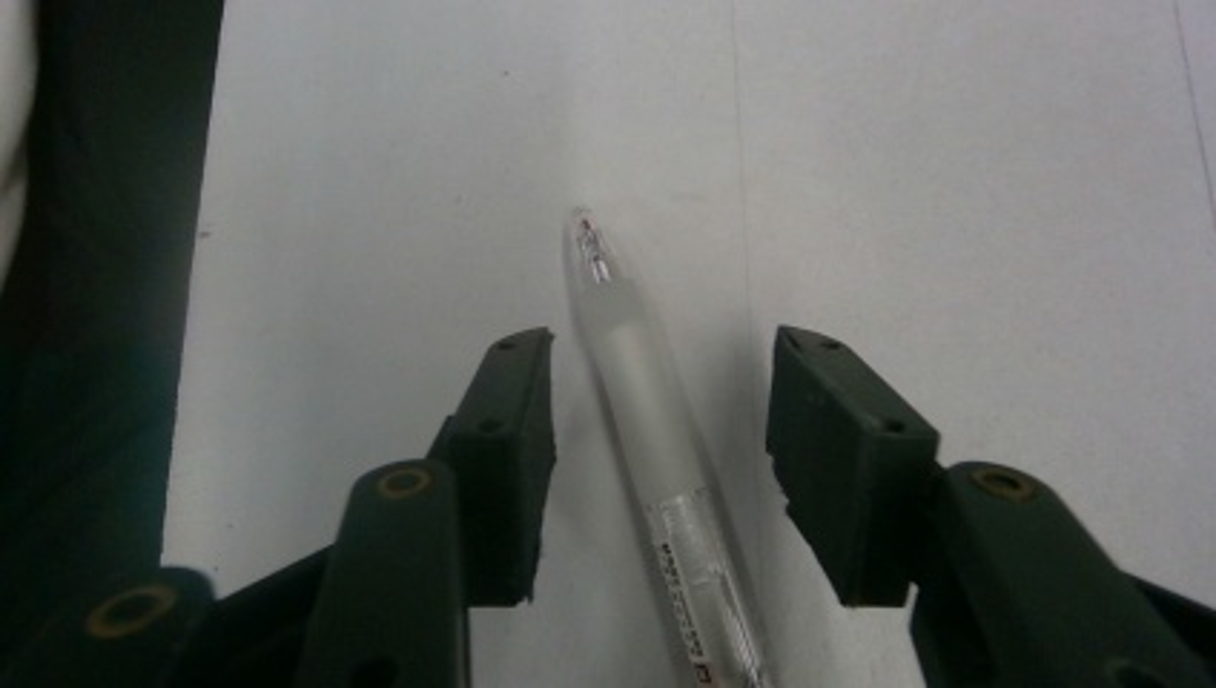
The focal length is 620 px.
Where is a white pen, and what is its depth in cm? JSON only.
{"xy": [712, 603], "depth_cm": 10.4}
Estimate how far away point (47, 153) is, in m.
0.219
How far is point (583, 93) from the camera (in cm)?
12.7
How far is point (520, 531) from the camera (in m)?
0.071
